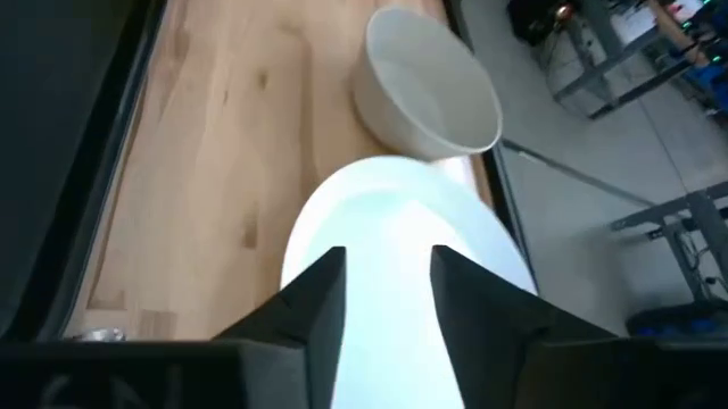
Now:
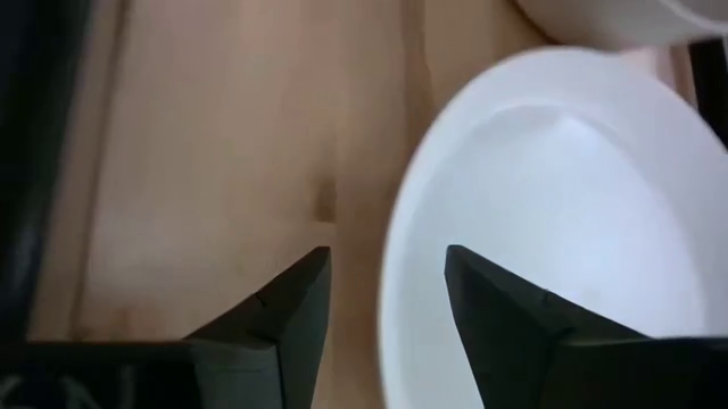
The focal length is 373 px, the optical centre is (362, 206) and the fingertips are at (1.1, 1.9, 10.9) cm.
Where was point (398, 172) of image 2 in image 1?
[295, 221]
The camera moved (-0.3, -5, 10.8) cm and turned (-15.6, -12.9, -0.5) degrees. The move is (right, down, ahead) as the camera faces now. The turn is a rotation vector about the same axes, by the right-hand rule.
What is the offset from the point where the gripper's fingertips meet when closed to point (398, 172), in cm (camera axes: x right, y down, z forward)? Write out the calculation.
Same point in image 1: (295, 221)
Lens distortion: small
Without the rotation = (295, 221) rotated by (15.6, 12.9, 0.5) degrees = (380, 118)
Parallax in y = 118 - 172 = -54 px
Pixels from centre = 118 - 206 = -88 px
Depth = (focal length * move down - pixels from centre * move ahead) / parallax = (373 * (-5) - (-88) * 10.8) / (-54) = (-1865 - (-950.4)) / (-54) = -914.6 / (-54) = 16.9 cm
Right of the camera = (x - centre x) * depth / focal length = (398 - 362) * 16.9 / 373 = 1.6 cm
Down from the camera = (y - centre y) * depth / focal length = (172 - 206) * 16.9 / 373 = -1.5 cm
Offset = (right, down, depth) - fingertips = (1.6, -1.5, 16.9) - (1.1, 1.9, 10.9) = (0.5, -3.4, 6.0) cm
Between the fingers? no
